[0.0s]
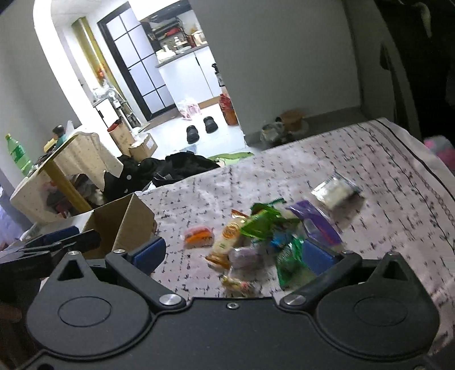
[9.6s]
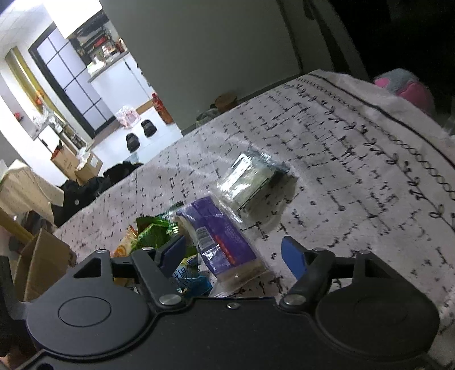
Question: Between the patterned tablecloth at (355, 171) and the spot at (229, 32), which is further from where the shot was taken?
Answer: the spot at (229, 32)

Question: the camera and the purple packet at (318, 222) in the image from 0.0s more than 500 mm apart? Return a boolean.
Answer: false

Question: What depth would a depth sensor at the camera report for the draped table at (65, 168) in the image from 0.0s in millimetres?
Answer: about 1074 mm

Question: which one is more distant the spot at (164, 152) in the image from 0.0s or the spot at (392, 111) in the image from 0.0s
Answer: the spot at (164, 152) in the image from 0.0s

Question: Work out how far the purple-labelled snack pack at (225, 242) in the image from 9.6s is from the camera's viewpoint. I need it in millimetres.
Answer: about 192 mm

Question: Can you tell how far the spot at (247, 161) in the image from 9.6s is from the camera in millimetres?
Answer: about 246 mm

